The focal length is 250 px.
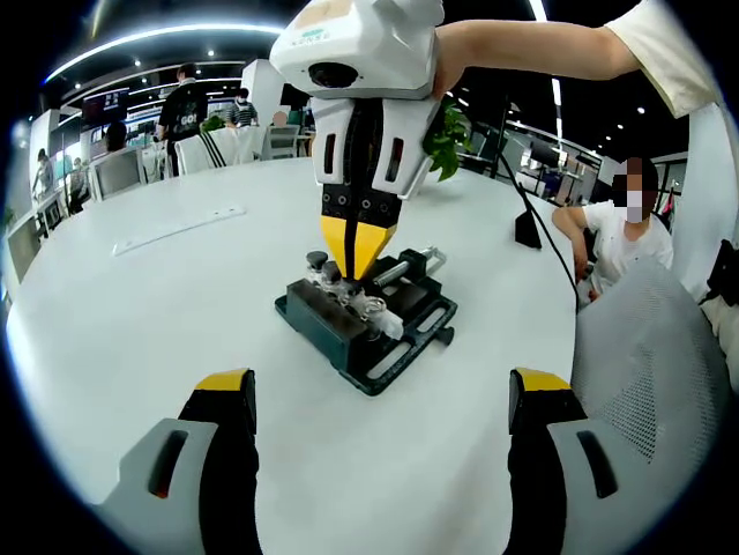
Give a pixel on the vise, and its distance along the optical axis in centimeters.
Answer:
(370,325), 18.6 centimeters

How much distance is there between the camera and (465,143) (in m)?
0.603

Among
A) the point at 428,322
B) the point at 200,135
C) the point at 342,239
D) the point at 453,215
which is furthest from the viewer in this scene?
the point at 200,135

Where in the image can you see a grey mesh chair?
(652, 360)

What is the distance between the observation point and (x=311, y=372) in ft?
0.594

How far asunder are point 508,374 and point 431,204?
541mm

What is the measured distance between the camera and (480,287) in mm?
332

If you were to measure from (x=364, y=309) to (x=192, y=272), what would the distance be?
250 millimetres

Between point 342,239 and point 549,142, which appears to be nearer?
point 342,239

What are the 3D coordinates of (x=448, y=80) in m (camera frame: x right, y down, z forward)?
(0.040, -0.107, 0.106)

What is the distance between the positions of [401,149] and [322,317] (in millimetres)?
133

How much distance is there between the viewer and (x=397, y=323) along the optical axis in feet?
0.608

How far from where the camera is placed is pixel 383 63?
0.241 feet

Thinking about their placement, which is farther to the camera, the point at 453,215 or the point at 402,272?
the point at 453,215

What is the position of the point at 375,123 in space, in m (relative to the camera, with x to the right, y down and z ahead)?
(-0.002, -0.098, 0.146)

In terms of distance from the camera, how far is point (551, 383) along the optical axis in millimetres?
76

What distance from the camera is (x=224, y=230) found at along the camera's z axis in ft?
1.204

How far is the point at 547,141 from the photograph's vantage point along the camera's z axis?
4129 mm

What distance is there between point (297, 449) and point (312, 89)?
0.725ft
